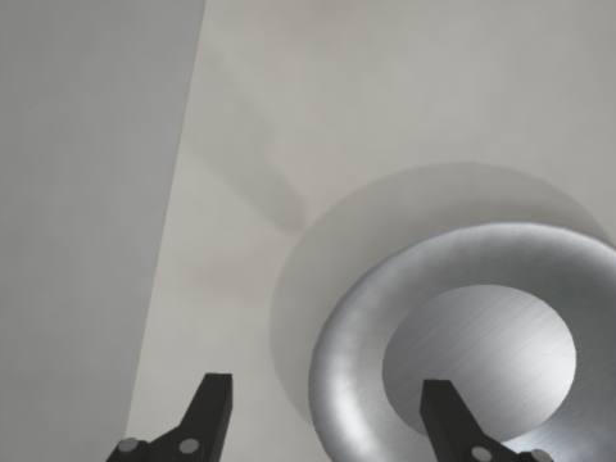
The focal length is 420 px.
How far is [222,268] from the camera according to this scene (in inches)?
7.54

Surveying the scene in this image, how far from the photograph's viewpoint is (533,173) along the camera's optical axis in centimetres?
17.2

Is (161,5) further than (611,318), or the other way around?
(161,5)

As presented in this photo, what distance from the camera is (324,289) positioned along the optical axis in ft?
0.629

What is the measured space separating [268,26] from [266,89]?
2.3cm

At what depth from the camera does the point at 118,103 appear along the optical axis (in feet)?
2.733

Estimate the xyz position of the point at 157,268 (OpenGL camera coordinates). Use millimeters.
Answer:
(-70, -18, -193)

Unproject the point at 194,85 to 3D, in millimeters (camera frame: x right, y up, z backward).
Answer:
(-46, 58, -169)

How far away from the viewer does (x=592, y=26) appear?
15.5 centimetres

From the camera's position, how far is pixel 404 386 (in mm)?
200

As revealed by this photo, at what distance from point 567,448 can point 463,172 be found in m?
0.141

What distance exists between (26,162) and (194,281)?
88.7cm

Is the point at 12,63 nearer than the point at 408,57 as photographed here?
No

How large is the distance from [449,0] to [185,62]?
0.749 meters

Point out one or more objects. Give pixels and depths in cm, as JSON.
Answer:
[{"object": "plate", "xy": [507, 344], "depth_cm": 19.1}]

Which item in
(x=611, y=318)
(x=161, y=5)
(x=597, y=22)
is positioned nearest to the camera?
(x=597, y=22)

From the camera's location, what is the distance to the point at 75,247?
93.0 centimetres

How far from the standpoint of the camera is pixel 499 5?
155mm
